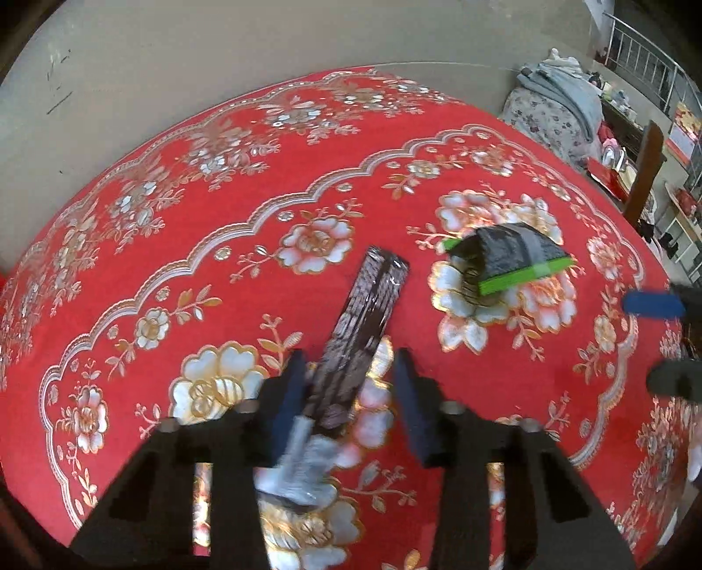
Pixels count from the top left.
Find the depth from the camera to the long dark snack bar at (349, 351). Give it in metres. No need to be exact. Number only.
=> 0.12
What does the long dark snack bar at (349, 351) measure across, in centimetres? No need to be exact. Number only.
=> 2
